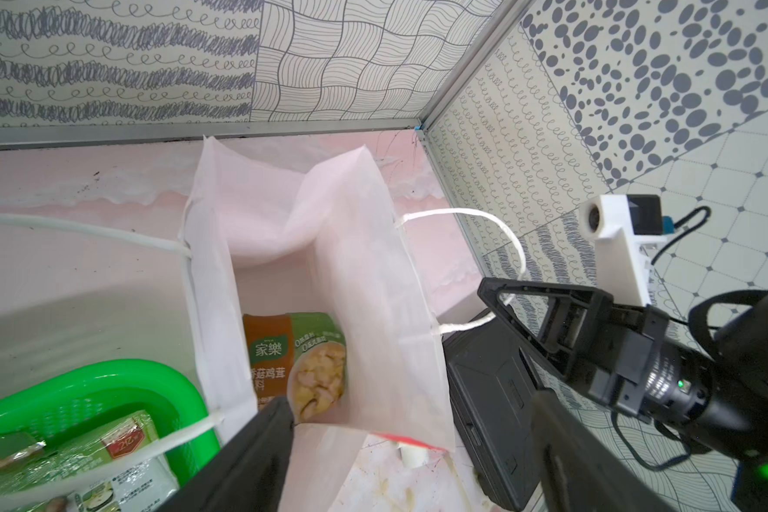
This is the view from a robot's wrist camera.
In terms of horizontal position, does the gripper sit left of the black case at (493, 378)?
Answer:
yes
To get to the green perforated basket at (94, 395) in this view, which way must the black case at (493, 378) slide, left or right?
Answer:
left
do the fingertips overshoot the green perforated basket at (94, 395) when the gripper goes 19 centimeters forward?
Answer:
yes
To end up at the black case at (493, 378), does the green perforated basket at (94, 395) have to move farther from the camera or closer to it?
Answer:
farther
